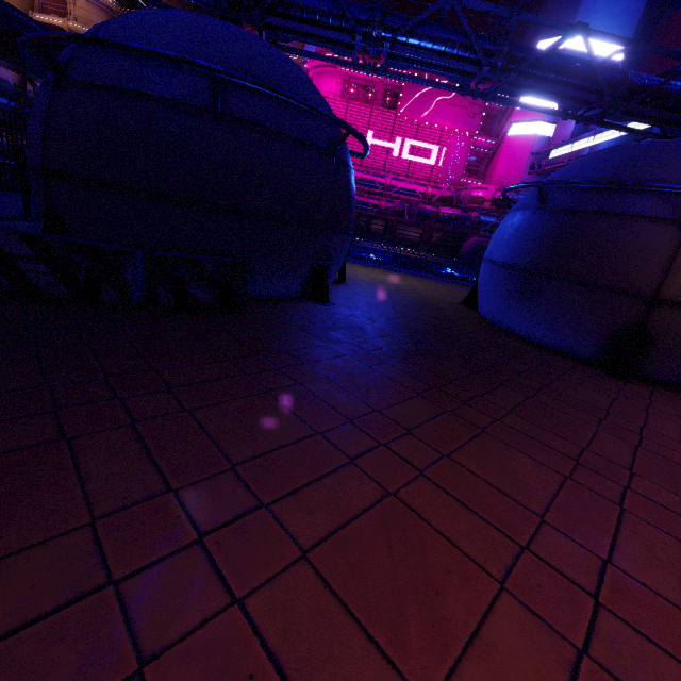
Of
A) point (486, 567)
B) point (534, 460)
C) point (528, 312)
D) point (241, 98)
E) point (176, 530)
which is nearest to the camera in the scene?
point (176, 530)

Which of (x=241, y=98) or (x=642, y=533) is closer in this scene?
(x=642, y=533)

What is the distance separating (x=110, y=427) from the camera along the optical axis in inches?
109

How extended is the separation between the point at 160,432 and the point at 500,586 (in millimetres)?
2693

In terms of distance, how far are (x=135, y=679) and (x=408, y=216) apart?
4265cm

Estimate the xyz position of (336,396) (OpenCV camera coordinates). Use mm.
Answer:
(-44, 656, 3996)

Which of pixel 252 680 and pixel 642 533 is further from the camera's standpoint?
pixel 642 533

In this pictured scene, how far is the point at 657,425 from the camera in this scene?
5.13 meters

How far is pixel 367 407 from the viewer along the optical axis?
390 cm

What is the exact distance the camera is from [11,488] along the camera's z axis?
208cm

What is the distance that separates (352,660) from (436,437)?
224cm

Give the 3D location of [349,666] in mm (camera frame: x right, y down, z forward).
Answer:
(42, 1512, 1579)

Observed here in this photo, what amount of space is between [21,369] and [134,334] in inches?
52.2

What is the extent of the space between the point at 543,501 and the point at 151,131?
24.2 ft

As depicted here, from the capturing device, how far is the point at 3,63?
15508mm

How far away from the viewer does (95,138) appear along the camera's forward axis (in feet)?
18.6

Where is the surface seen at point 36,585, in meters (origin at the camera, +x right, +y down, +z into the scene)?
(-1.46, 1.18, 1.63)

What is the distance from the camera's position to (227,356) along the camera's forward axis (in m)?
4.41

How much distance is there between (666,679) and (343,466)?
7.01 ft

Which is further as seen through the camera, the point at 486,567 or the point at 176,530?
the point at 486,567

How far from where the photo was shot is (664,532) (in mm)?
2887

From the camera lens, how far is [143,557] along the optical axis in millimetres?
1857

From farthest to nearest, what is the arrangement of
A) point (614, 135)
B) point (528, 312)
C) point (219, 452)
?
point (614, 135)
point (528, 312)
point (219, 452)
